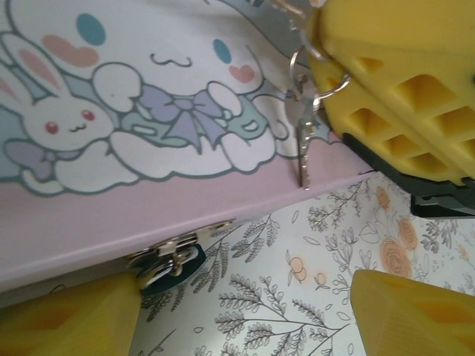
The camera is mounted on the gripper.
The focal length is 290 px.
Query: Is the key at pixel column 303, row 144 on the left or right of the gripper as seen in the photo? Format: JSON
Result: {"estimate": "right"}
Query: How far above or below the gripper's pointing line is the key at pixel column 303, row 144 in the wrist camera image (mm)? No need to be exact. Format: JSON Use signs: + is up.
Result: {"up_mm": 45}
Query: How far forward is the key at pixel column 303, row 144, measured from the fingertips along where the gripper points (mm)? No need to be exact. Format: JSON
Result: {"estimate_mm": 9}
